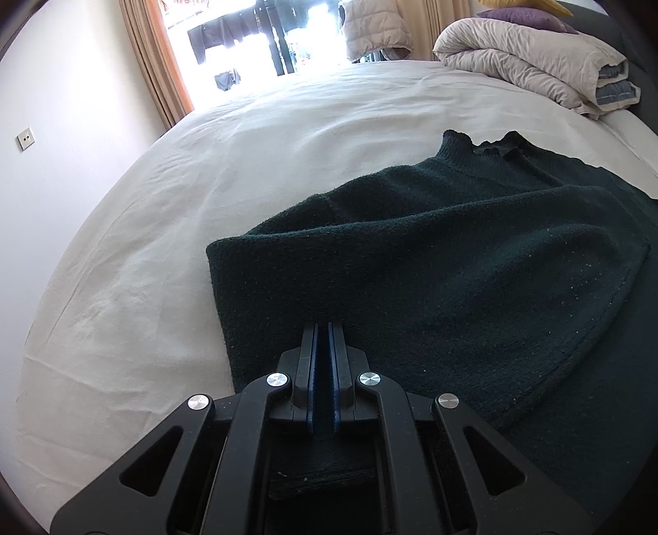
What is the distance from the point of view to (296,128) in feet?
1.026

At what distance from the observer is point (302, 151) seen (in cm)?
25.3

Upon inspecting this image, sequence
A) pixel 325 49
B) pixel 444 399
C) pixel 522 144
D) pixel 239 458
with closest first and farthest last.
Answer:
pixel 239 458
pixel 444 399
pixel 522 144
pixel 325 49

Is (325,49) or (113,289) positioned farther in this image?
(325,49)

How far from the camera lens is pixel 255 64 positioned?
240.4 cm

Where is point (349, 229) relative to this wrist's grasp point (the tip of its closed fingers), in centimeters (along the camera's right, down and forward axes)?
(1.4, -5.4, 0.3)

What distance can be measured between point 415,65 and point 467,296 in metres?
1.135

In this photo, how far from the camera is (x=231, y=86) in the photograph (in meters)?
2.634

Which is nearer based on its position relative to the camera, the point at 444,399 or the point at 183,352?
the point at 444,399

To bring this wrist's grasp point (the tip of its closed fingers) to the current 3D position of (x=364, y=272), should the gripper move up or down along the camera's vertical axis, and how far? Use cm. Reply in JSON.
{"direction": "up", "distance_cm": 3.1}

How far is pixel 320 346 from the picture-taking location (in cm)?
10.9

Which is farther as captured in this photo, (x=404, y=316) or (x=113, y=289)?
(x=113, y=289)

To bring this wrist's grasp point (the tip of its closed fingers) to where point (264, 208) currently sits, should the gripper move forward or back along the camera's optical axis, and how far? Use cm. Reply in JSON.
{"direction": "forward", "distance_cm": 6.1}

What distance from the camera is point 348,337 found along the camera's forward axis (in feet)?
0.376

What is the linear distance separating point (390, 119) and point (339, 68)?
2.943 ft

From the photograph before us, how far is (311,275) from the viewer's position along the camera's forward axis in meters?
0.125

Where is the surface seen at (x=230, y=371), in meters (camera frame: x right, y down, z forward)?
(-0.048, 0.056, 0.117)

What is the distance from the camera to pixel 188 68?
2077 mm

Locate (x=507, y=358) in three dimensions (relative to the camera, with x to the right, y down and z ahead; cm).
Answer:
(8.6, 4.4, 8.9)

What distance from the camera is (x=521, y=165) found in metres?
0.164

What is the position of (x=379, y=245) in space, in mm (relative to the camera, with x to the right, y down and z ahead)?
(29, -10, 129)

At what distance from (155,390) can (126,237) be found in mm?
183

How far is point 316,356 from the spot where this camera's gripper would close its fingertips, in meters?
0.032

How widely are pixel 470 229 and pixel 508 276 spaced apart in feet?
0.119

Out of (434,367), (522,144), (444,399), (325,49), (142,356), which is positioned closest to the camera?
(444,399)

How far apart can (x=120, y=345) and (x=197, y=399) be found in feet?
0.361

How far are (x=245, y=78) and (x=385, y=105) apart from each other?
335.4 cm
